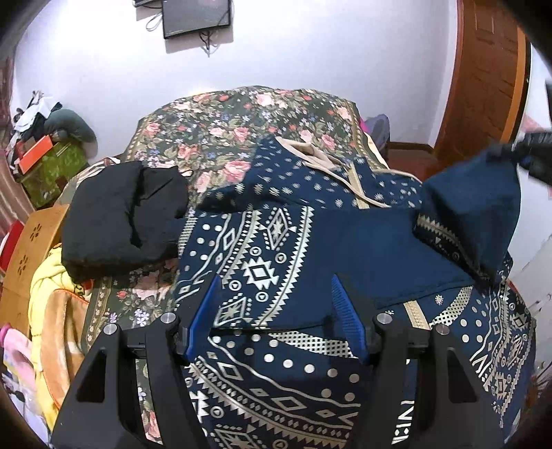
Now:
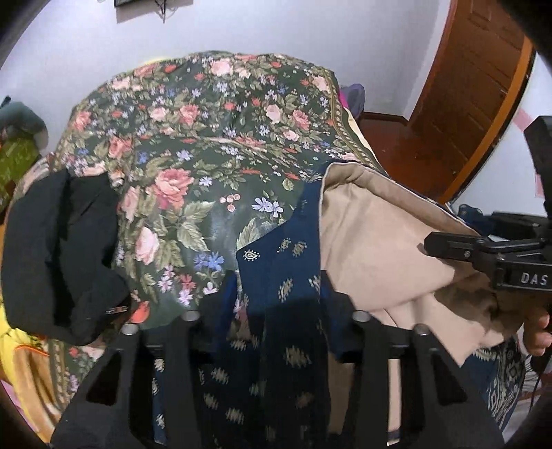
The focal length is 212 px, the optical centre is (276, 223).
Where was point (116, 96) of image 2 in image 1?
[181, 115]
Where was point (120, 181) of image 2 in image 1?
[189, 173]
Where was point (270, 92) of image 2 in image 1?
[303, 120]
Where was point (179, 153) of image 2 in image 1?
[240, 154]
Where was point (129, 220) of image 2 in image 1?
[202, 192]
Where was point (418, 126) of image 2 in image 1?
[442, 152]
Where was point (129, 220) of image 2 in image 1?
[201, 192]
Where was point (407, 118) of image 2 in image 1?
[432, 146]
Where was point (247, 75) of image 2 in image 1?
[285, 106]
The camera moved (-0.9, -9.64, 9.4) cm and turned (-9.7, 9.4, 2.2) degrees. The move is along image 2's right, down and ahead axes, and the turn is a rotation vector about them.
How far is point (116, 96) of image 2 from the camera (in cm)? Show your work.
Match in image 1: (181, 115)
Lens distortion: too large to triangulate
Depth by eye ≈ 30.6 cm
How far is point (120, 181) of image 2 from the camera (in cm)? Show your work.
Match in image 1: (189, 173)
Lens distortion: too large to triangulate
Depth by eye ≈ 26.0 cm
